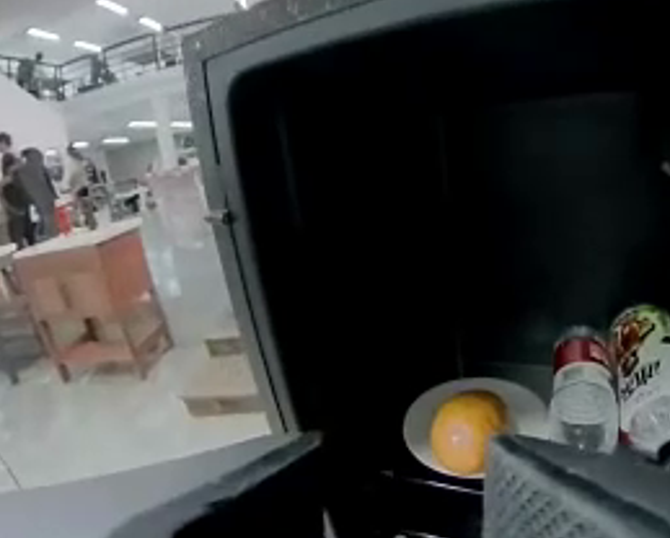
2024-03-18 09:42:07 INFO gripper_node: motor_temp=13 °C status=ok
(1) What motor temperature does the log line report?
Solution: The log line reports a motor temperature of 13 °C.
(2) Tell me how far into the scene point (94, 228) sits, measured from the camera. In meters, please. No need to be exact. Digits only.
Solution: 2.1
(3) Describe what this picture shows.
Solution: A gripper is in front of a dark, open compartment holding a round orange fruit on a pale plate beside two bottle-like containers, with people and furniture in a bright room to the left.
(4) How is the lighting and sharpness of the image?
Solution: Bright room, very dark compartment, slightly blurry
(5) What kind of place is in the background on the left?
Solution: It is a large, bright indoor space with a shiny pale floor and an upper level with a railing.
